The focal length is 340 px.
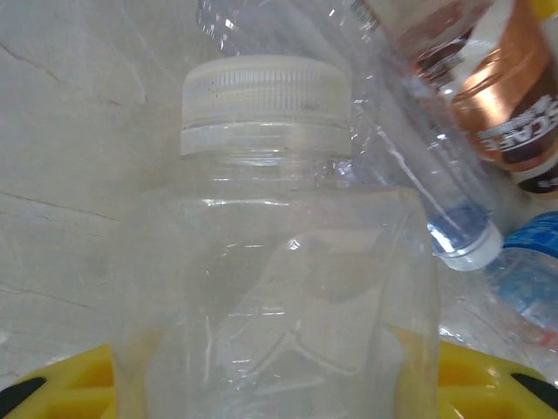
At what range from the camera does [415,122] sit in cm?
14.1

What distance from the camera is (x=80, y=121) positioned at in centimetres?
14.2

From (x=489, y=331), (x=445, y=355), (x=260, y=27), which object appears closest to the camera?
(x=445, y=355)

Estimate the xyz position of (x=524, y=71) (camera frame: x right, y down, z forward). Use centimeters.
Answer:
(11.1, -6.2, 15.1)

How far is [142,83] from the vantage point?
5.90 inches

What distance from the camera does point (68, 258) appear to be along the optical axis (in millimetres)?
142

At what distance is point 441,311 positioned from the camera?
218mm

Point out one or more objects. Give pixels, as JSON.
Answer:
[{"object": "clear bottle", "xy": [279, 288]}, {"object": "white cap", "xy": [266, 100]}]

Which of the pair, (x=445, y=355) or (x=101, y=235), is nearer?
(x=445, y=355)

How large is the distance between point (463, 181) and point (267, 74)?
0.112 m

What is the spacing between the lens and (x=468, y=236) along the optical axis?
0.165 meters

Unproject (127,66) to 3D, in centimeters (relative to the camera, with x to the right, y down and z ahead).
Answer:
(-6.4, -6.2, 14.7)

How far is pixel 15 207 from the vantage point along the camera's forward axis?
13.5 cm

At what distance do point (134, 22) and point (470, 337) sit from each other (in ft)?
0.879

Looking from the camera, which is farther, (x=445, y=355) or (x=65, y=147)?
(x=65, y=147)

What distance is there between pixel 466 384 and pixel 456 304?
18.6 cm

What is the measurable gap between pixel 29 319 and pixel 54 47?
111mm

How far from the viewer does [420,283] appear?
20.6 centimetres
